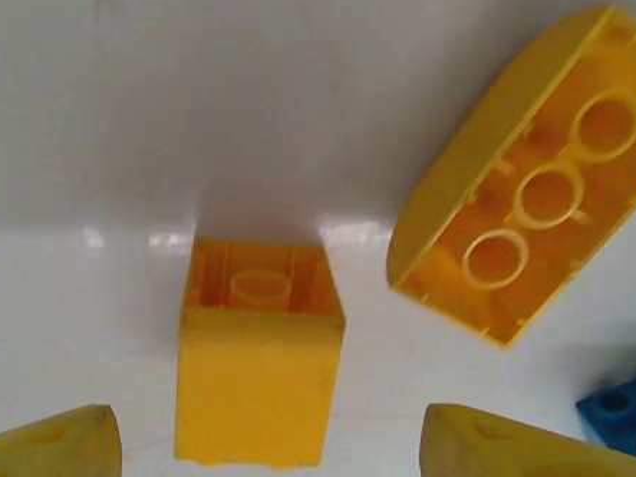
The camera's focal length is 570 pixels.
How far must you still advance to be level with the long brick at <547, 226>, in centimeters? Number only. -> 3.0
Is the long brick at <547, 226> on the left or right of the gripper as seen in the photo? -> right
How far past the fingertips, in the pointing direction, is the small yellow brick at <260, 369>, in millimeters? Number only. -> 18
